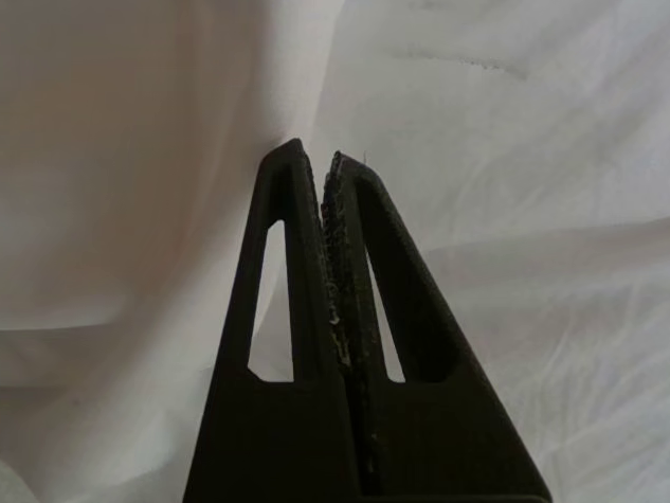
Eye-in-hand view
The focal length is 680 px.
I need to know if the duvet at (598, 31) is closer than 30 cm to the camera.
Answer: yes
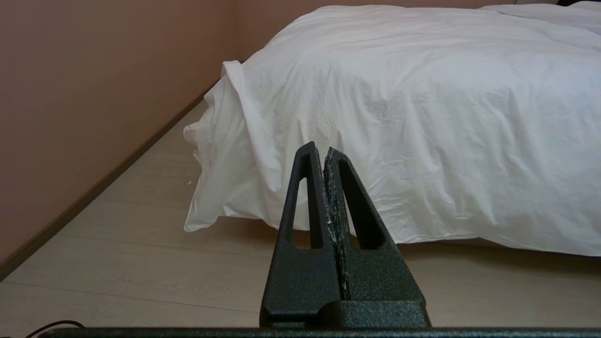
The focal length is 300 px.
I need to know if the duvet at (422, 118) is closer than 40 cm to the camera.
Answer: no
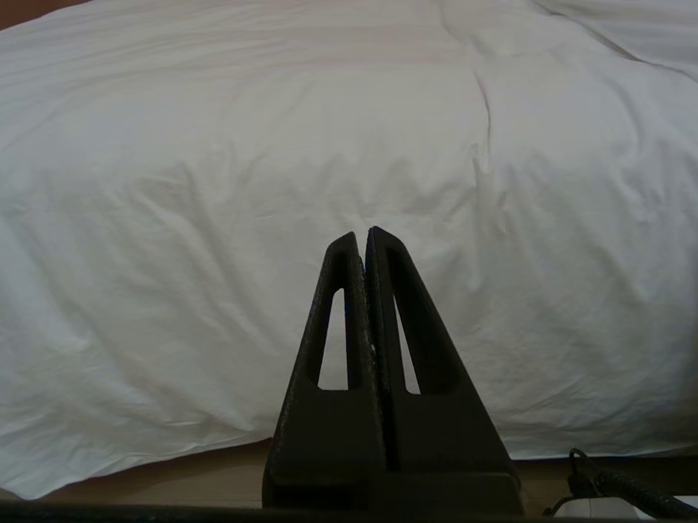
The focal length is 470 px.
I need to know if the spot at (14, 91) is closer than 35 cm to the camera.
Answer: no
